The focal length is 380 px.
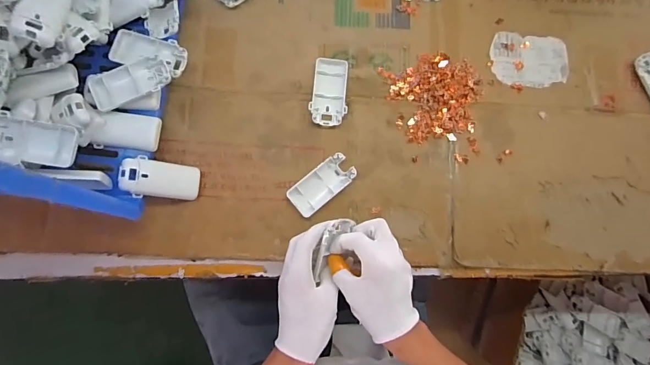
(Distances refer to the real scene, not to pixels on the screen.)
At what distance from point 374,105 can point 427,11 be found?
167 mm

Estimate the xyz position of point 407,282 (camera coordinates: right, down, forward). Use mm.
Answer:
(90, 109, 410)

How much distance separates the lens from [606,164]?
0.534 metres

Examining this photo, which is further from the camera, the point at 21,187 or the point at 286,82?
the point at 286,82

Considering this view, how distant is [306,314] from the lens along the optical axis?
40.7cm

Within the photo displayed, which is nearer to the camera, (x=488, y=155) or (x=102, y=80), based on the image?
(x=102, y=80)

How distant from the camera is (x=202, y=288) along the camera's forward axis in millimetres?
610

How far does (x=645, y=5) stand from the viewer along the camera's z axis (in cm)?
57.5

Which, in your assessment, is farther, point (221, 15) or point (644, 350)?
point (644, 350)

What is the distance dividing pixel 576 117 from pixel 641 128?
94 mm

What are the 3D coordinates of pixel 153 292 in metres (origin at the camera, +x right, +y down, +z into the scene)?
(-0.492, 0.317, 1.082)

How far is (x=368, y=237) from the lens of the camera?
0.421m

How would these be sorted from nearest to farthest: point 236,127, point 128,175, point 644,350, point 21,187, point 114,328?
point 21,187 → point 128,175 → point 236,127 → point 644,350 → point 114,328

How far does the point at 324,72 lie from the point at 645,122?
0.467 meters

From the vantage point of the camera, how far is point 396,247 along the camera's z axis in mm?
423

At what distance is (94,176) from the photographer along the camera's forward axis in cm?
43.0

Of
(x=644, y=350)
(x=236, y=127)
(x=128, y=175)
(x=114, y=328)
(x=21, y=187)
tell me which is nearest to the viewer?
(x=21, y=187)

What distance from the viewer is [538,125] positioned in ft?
1.762

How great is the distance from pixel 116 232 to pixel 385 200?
36.1cm

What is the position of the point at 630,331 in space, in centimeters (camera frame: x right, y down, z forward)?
(59.9, 29.3, 73.9)

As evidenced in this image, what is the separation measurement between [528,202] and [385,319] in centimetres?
27.7

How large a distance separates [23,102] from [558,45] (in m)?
0.713

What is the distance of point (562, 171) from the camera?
20.87 inches
